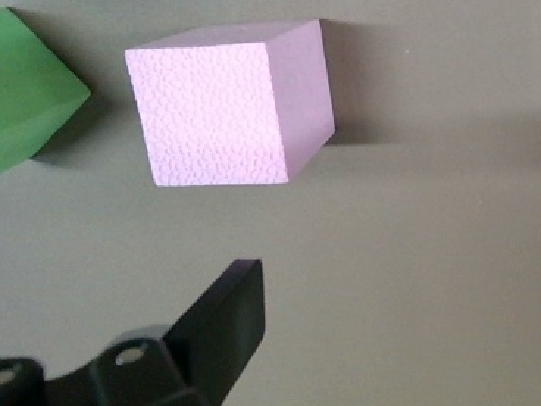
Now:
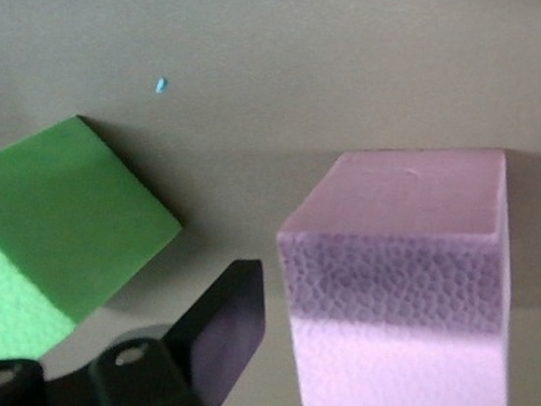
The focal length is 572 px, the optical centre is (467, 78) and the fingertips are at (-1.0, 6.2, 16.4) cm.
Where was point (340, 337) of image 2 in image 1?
[173, 126]
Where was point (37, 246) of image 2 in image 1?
out of view
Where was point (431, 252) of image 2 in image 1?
[225, 57]
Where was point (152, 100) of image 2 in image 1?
out of view
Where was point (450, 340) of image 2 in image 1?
[244, 122]
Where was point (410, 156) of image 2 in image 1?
[248, 23]
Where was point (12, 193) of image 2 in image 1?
out of view
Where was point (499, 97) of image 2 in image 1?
out of view
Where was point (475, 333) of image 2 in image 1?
[259, 115]
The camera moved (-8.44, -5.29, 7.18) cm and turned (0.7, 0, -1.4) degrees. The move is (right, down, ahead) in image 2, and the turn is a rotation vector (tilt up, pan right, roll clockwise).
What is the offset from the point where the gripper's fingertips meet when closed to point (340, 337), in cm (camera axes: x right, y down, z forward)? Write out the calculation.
Match in image 1: (173, 126)
Lens distortion: small
Without the rotation = (173, 126) rotated by (-0.7, 0, 1.4) degrees = (172, 126)
Shift in y = 126 - 337 = -211 px
Pixels from centre = 126 - 78 = 48 px
Depth = (focal length · move down - pixels from centre · move ahead) / shift = (572 · (-5.29) - 48 · 7.18) / (-211) = (-3025.88 - 344.64) / (-211) = -3370.52 / (-211) = 16.0 cm
Right of the camera = (x - centre x) · depth / focal length = (340 - 467) · 16.0 / 572 = -3.6 cm
Down from the camera = (y - centre y) · depth / focal length = (337 - 78) · 16.0 / 572 = 7.2 cm
Offset = (right, down, depth) - fingertips = (-3.6, 7.2, 16.0) - (-1.0, 6.2, 16.4) = (-2.6, 1.0, -0.4) cm
Between the fingers? maybe
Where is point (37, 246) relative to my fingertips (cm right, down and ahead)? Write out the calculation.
Match in image 1: out of view, so can't triangulate
Depth by eye ≈ 17.6 cm
Right of the camera ≈ -13.4 cm
Down from the camera ≈ 5.2 cm
Offset = (right, down, depth) - fingertips = (-13.4, 5.2, 17.6) - (-1.0, 6.2, 16.4) = (-12.4, -1.0, 1.2) cm
Between the fingers? no
